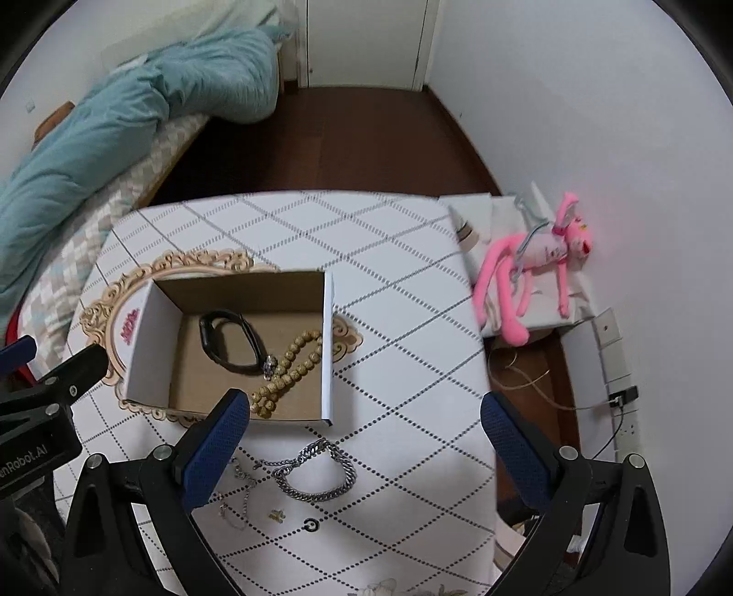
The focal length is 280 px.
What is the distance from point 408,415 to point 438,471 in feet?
0.202

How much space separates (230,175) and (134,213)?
85.0 centimetres

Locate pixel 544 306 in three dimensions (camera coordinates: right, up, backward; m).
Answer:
(0.450, 0.012, -0.606)

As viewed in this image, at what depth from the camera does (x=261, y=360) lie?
0.822 ft

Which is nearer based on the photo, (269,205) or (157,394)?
(157,394)

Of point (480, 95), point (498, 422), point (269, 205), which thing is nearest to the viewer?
point (498, 422)

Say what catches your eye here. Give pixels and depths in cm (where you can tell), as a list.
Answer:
- tan bead bracelet (289,367)
- pink plush toy (536,257): 61.1 cm
- black watch band (229,342)
- open cardboard box (138,349): 18.9 cm
- patterned table (390,257): 32.7 cm
- silver chain bracelet (316,475)

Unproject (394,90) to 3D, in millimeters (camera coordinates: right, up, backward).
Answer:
(225, 1661, -1634)

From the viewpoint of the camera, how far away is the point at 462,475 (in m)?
0.222

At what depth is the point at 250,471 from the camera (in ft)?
0.698

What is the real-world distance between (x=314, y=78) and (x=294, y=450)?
7.454ft

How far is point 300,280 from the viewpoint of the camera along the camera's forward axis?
0.779ft

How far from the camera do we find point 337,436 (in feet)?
0.773

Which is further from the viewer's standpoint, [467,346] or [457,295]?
[457,295]

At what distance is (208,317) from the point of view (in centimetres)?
24.7

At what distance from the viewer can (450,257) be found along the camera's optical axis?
33.3 centimetres

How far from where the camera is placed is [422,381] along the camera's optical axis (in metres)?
0.263

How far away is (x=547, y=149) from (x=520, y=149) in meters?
0.166
